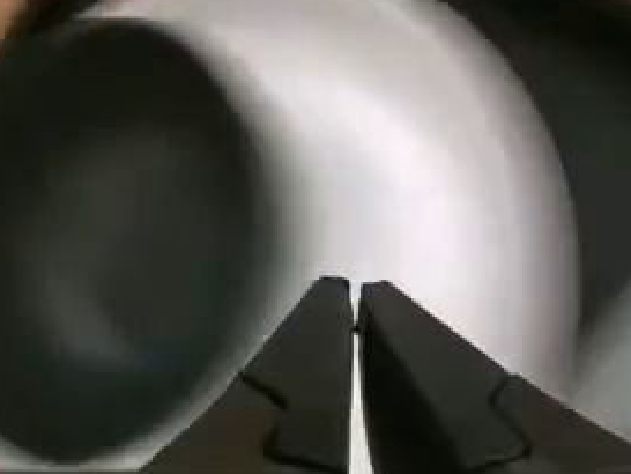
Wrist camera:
Of the two, the surface at (345, 426) and the surface at (537, 341), the one nearest the camera is the surface at (345, 426).
Weighing the surface at (599, 139) against the surface at (52, 137) for camera distance, the nearer is the surface at (599, 139).
Seen from the camera, the surface at (449, 132) lies at a depth of twenty-seven centimetres.
